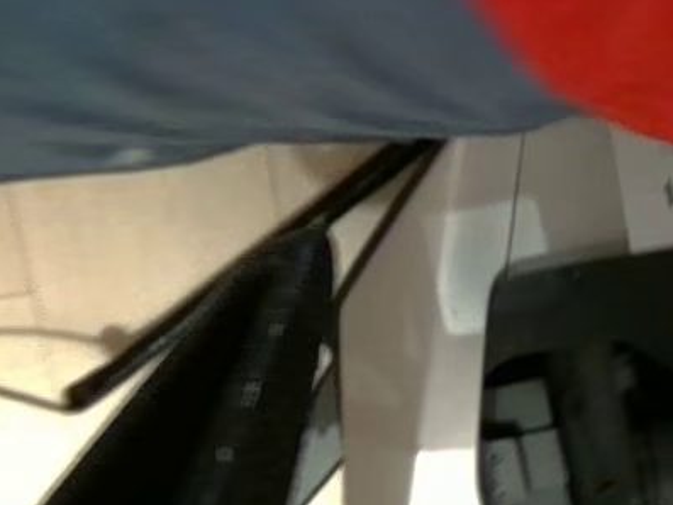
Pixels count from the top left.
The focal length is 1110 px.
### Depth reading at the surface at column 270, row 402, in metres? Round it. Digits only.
0.11

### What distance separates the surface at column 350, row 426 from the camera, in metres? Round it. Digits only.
0.63

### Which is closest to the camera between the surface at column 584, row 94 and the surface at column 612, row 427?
surface at column 584, row 94

